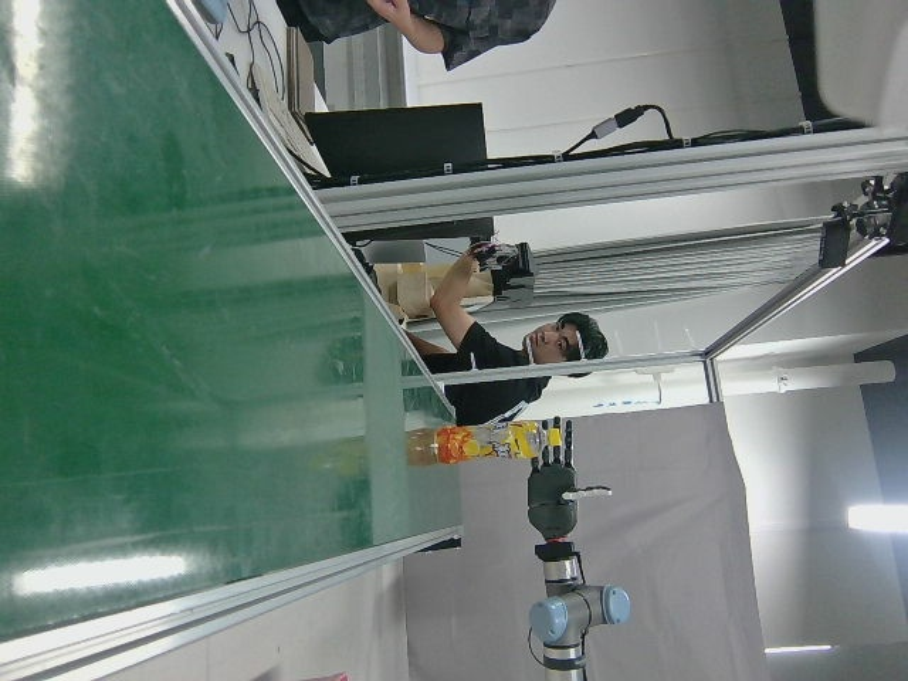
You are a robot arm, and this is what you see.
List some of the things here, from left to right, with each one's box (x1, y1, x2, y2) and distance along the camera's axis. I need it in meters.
- black computer monitor: [305, 104, 494, 240], 1.199 m
- gray curtain: [404, 404, 769, 681], 1.746 m

